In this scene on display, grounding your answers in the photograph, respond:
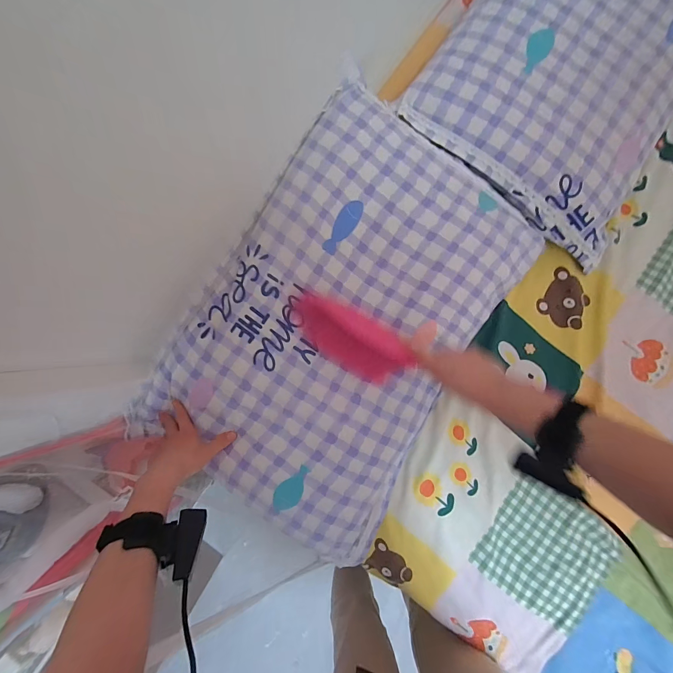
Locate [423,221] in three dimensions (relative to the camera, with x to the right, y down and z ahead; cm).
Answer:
(13.6, -17.9, 47.8)

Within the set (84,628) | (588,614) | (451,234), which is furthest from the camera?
(588,614)

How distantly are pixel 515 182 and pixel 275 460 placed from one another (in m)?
0.577

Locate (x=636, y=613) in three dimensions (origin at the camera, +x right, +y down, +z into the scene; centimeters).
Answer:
(53.3, 49.4, 54.3)

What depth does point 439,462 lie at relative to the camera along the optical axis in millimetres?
547

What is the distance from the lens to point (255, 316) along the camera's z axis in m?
0.483

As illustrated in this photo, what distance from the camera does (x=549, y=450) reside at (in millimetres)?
334

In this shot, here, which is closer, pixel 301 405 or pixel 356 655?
pixel 301 405

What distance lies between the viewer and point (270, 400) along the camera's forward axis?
477mm

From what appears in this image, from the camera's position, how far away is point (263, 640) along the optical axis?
1050mm

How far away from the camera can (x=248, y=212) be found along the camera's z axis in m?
0.492

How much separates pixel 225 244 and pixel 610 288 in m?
0.672

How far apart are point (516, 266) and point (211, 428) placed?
0.572 m

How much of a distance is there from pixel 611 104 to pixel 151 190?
0.677 m

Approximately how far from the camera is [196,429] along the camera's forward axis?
492 mm

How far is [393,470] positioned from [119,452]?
0.619 m

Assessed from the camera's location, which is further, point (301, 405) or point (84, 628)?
point (301, 405)

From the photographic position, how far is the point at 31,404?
0.334 meters

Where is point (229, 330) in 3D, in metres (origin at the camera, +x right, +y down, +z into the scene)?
(-0.167, -0.009, 0.476)

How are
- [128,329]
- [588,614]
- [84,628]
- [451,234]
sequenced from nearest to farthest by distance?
1. [84,628]
2. [128,329]
3. [451,234]
4. [588,614]

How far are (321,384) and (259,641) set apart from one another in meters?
1.154

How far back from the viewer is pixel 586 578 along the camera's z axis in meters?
0.541
